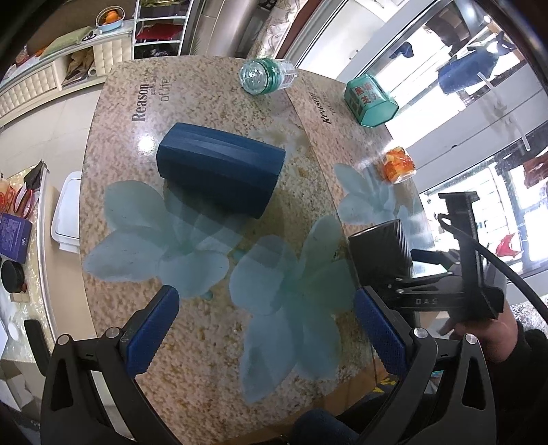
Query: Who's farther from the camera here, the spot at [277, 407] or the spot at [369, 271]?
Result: the spot at [369, 271]
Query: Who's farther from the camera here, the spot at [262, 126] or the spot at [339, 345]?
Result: the spot at [262, 126]
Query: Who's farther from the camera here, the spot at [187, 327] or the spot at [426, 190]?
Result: the spot at [426, 190]
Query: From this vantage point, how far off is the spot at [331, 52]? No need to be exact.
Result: about 44 inches
